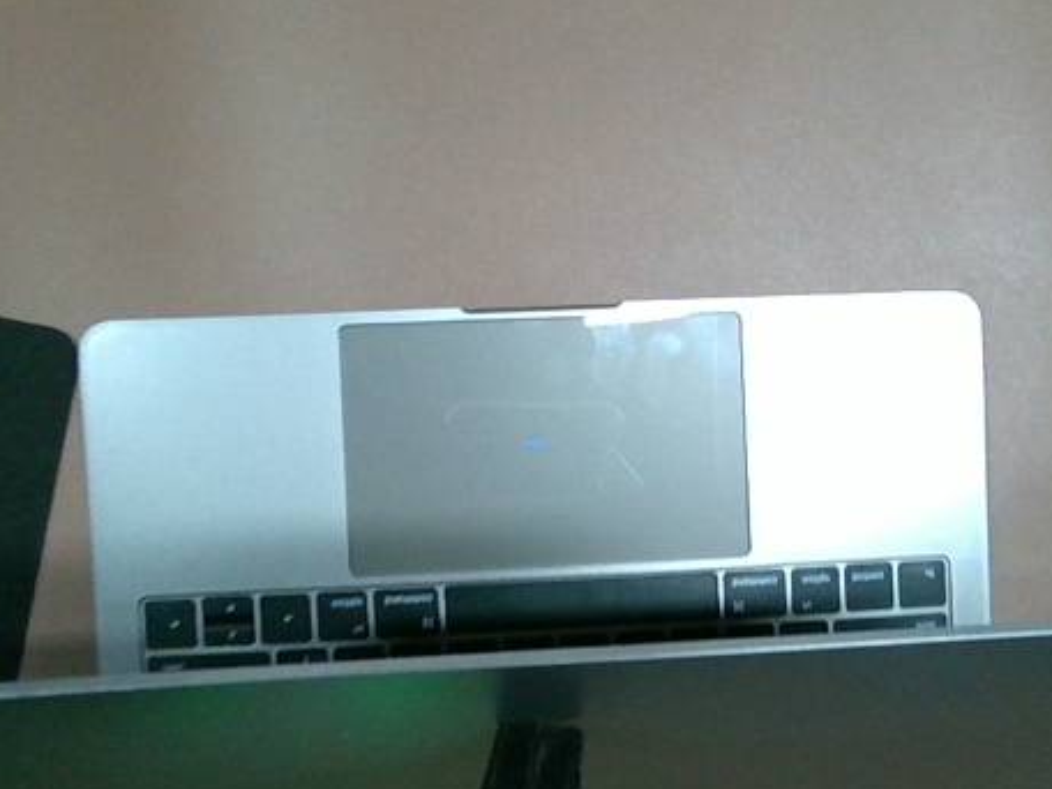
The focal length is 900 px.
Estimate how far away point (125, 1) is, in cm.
29.8
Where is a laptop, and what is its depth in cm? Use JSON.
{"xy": [361, 485], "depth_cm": 29.8}
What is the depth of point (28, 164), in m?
0.30
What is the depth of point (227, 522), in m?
0.29
